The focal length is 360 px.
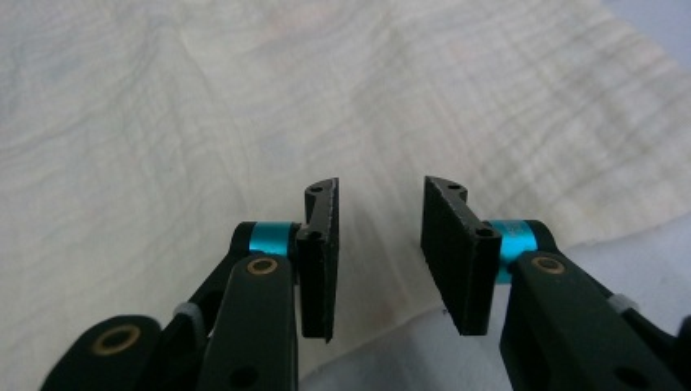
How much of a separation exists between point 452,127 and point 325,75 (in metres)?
0.06

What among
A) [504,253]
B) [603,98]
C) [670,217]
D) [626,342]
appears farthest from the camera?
[603,98]

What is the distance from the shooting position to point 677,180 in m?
0.11

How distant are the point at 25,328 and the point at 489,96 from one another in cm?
17.7

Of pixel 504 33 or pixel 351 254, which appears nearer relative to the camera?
pixel 351 254

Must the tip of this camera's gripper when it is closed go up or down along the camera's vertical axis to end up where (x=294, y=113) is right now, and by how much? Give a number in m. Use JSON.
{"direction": "up", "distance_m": 0.039}

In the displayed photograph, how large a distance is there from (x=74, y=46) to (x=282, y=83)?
0.381 ft

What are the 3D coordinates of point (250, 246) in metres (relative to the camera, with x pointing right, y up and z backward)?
(-0.021, -0.011, -0.078)

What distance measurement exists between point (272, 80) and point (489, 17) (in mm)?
95

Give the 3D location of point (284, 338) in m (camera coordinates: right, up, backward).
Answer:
(-0.009, -0.020, -0.050)

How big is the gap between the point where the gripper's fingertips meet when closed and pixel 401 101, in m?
0.05

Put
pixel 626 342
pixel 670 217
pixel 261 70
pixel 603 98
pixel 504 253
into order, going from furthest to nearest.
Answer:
pixel 261 70, pixel 603 98, pixel 670 217, pixel 504 253, pixel 626 342

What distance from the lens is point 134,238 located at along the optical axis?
0.405ft

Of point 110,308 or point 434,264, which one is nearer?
point 434,264

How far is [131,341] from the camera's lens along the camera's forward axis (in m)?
0.05

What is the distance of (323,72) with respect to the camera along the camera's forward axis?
146 millimetres

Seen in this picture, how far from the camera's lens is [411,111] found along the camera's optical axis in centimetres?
13.2

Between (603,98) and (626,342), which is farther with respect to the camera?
(603,98)

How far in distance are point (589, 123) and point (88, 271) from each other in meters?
0.18

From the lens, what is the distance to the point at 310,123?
0.445 feet

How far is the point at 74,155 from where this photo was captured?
144mm

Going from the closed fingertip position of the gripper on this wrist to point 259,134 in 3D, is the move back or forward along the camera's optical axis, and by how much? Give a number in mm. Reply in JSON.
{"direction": "forward", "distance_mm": 24}

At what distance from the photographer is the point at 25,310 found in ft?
0.39

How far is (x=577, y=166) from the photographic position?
0.12m

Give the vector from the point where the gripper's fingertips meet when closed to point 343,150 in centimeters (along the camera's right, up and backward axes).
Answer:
(-1.0, 2.3, -1.6)

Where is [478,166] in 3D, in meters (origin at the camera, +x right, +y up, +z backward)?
(0.045, 0.009, -0.119)
